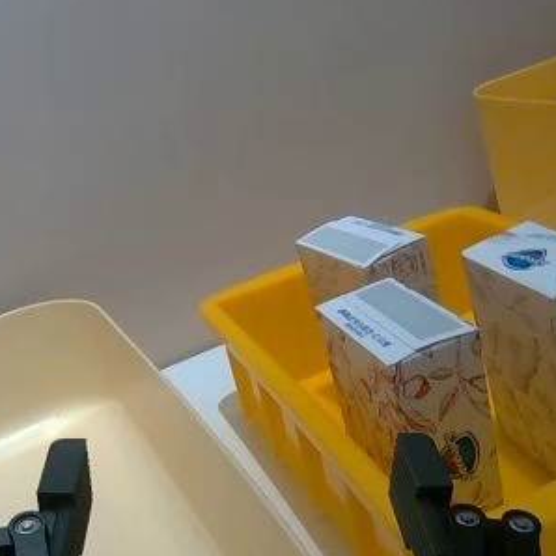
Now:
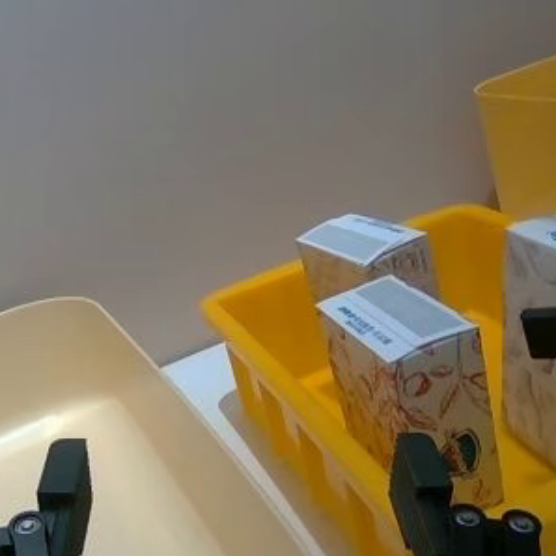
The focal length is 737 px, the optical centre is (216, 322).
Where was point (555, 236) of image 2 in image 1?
moved
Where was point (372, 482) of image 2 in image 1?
[371, 484]
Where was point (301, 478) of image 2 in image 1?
[301, 480]
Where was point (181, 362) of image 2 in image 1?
[181, 365]
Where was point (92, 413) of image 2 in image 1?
[92, 414]
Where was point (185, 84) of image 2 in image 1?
[185, 87]
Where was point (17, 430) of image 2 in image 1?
[18, 432]
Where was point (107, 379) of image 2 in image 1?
[107, 381]
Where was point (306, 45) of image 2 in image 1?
[306, 47]
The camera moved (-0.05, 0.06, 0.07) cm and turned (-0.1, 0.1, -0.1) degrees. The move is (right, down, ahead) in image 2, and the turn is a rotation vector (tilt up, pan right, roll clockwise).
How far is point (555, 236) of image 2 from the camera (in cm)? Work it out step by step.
Same point in image 1: it moved, so can't triangulate
Estimated depth ≈ 28.8 cm
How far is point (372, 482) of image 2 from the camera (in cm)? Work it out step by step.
Same point in image 1: (371, 484)
Lens distortion: small
Without the rotation = (371, 484) rotated by (0.1, -0.1, 0.1) degrees = (369, 483)
Parallax in x = 369 - 372 = -3 px, too small to triangulate
Estimated depth ≈ 24.1 cm
